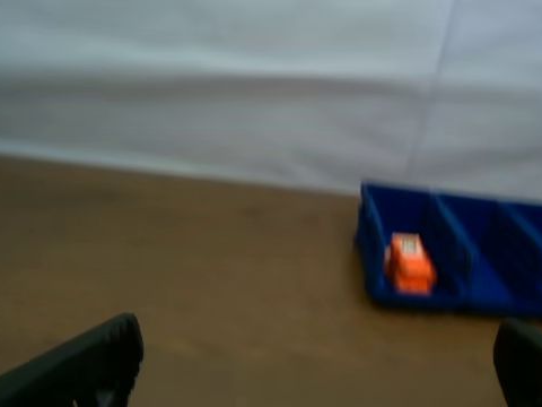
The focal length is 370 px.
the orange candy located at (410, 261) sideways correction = Right by 9.1 centimeters
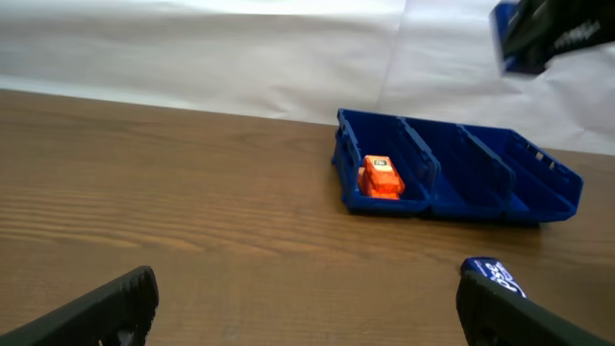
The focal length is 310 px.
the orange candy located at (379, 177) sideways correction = Right by 7.9 centimeters
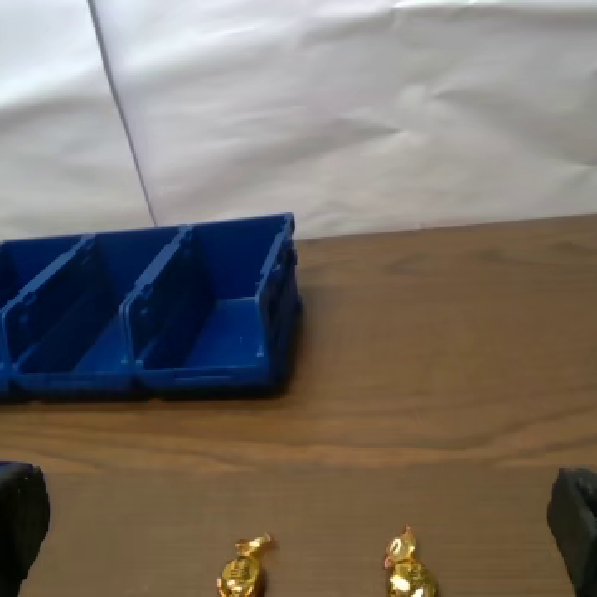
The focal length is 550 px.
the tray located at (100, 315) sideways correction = Left by 19.4 centimeters
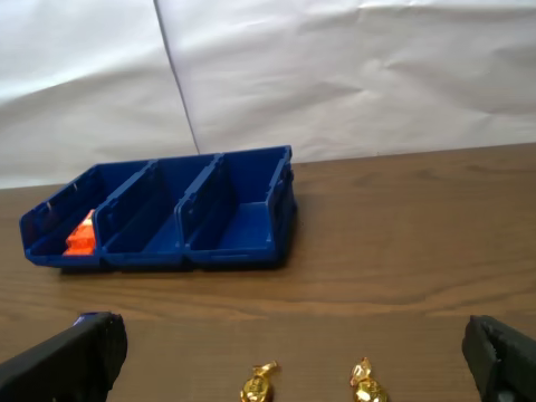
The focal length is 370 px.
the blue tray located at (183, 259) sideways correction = Left by 12.7 centimeters
